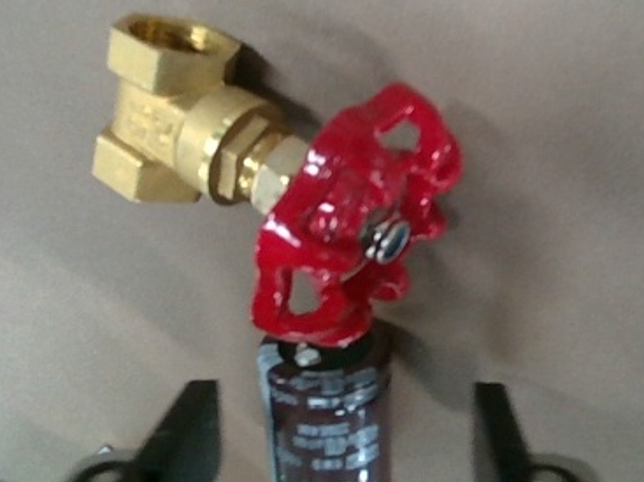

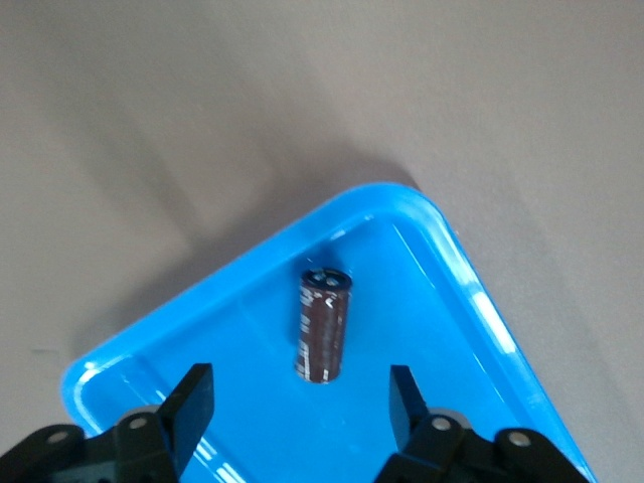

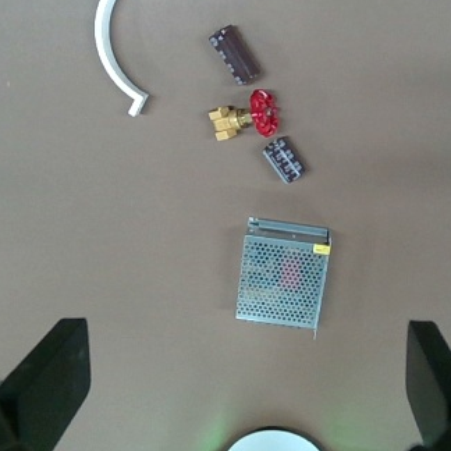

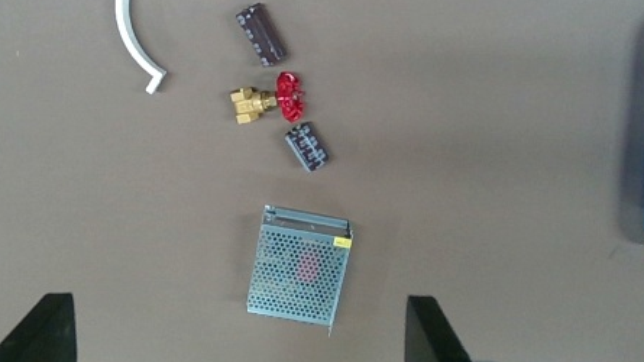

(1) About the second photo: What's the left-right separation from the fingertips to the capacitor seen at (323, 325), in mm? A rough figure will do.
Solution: 9 mm right.
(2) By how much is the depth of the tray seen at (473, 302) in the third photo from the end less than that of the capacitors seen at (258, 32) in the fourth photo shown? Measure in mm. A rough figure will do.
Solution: 374 mm.
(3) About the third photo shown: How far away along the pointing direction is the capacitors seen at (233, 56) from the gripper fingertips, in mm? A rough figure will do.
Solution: ~428 mm.
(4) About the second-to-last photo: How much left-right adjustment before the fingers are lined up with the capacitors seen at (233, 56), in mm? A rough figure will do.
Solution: 42 mm left.
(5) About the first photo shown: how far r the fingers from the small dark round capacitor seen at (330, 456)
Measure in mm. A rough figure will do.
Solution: ~19 mm.
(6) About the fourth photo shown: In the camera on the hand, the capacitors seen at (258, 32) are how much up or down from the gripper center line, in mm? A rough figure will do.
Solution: 110 mm up.
